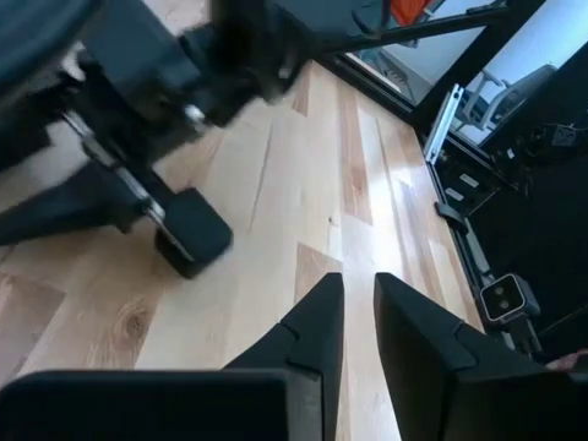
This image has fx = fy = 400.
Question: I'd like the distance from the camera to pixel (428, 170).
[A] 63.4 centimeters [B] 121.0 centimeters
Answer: A

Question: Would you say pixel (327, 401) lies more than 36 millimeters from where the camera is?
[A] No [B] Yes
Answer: B

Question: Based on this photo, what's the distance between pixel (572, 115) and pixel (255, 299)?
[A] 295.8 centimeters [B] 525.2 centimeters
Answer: A

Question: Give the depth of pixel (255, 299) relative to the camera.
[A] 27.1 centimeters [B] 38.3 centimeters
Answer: A

